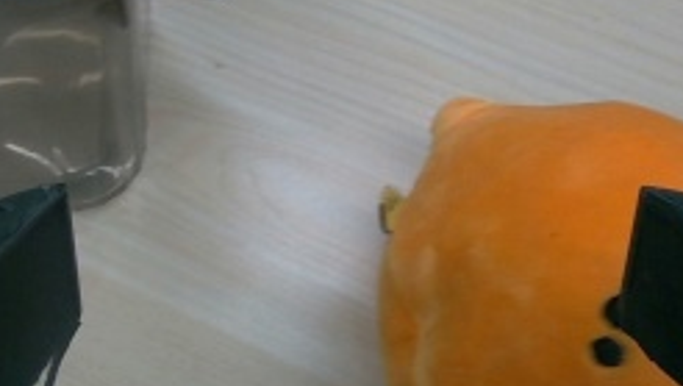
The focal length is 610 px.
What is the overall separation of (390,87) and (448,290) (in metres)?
0.151

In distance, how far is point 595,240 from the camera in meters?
0.136

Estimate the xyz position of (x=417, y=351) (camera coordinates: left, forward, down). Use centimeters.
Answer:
(-1.9, 16.0, 4.1)

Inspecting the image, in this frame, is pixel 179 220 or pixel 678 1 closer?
pixel 179 220

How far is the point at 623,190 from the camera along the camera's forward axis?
5.62 inches

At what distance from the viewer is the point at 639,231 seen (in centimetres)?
8.9

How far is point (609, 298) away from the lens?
0.128 meters

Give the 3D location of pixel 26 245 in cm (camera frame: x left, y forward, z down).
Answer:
(3.9, 7.1, 0.7)

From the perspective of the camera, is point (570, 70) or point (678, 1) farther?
point (678, 1)

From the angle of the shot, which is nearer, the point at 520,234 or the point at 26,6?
the point at 26,6

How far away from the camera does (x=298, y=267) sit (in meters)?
0.233

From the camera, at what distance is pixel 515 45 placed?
31.4cm

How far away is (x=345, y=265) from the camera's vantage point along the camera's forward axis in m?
0.238

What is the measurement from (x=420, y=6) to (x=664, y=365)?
260mm

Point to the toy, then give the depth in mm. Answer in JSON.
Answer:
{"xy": [581, 304], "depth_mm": 129}

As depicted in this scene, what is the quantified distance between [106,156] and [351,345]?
0.121 m

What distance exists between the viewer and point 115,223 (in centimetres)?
22.8
